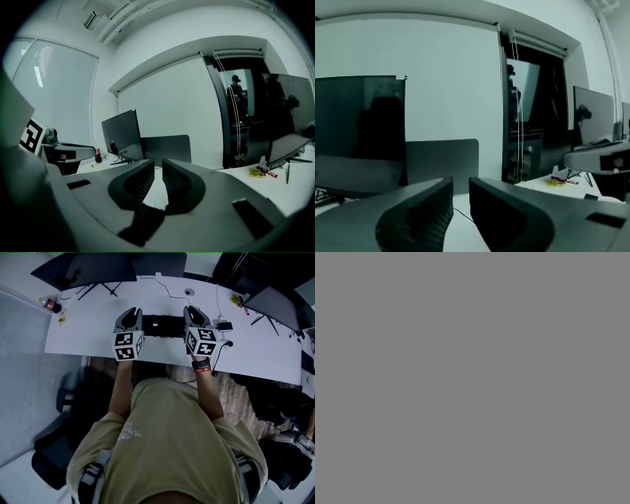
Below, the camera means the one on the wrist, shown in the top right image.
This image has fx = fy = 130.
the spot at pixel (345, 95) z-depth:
271 mm
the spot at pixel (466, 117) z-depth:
755 mm
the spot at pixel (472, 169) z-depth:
551 mm
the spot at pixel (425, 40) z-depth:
650 mm
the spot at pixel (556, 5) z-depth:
852 mm
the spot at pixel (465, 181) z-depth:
546 mm
